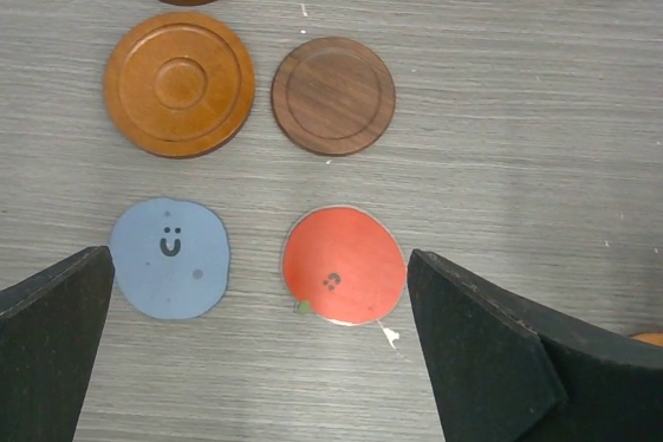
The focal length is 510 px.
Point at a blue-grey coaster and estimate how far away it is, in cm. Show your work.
Pixel: (169, 245)
Endpoints: (162, 199), (180, 318)
Size in the image = √((180 − 162)² + (318 − 199)²) = 120 px
Physical size ≈ 8.4 cm
Depth = focal length × physical size ÷ size in the image = 510 × 8.4 ÷ 120 = 35.7 cm
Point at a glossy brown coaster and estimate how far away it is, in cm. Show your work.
Pixel: (179, 71)
Endpoints: (104, 84), (254, 84)
Size in the image = 254 − 104 = 150 px
Physical size ≈ 10.9 cm
Depth = focal length × physical size ÷ size in the image = 510 × 10.9 ÷ 150 = 37.1 cm
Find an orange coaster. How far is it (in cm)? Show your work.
Pixel: (343, 259)
Endpoints: (290, 233), (400, 297)
Size in the image = √((400 − 290)² + (297 − 233)²) = 127 px
Physical size ≈ 8.8 cm
Depth = focal length × physical size ÷ size in the image = 510 × 8.8 ÷ 127 = 35.3 cm
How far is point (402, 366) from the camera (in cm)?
34.5
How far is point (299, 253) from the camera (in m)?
0.356
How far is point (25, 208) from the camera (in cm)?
36.5
